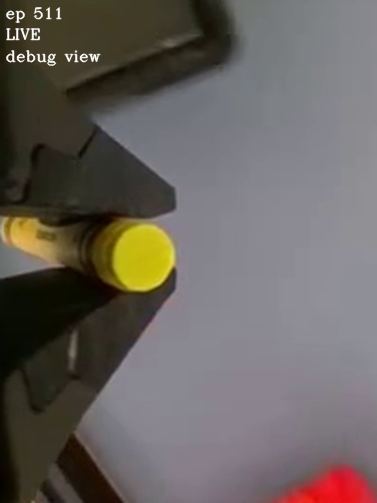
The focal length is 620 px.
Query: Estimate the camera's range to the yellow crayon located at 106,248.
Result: about 8.6 centimeters
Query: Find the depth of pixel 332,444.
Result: about 25.1 centimeters
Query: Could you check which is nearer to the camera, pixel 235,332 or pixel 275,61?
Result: pixel 275,61
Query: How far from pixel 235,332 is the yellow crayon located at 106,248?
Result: about 16.5 centimeters
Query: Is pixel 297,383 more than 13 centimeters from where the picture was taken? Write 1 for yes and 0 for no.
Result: 1
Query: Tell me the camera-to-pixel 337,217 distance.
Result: about 22.4 centimeters
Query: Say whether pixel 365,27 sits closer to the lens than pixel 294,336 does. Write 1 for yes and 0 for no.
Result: 1
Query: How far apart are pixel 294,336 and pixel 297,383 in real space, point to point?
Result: about 2.0 centimeters
